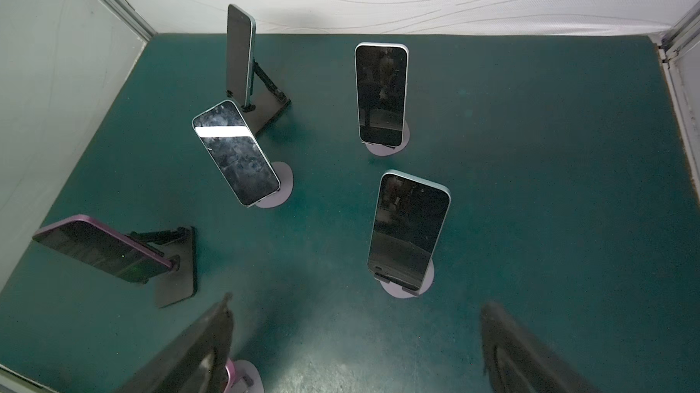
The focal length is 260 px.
- the purple phone at (79,237) lateral position vs fingertips (centimeters): left by 34.0
- forward reach from the gripper tips to the purple phone at (79,237) (centimeters): 19.3
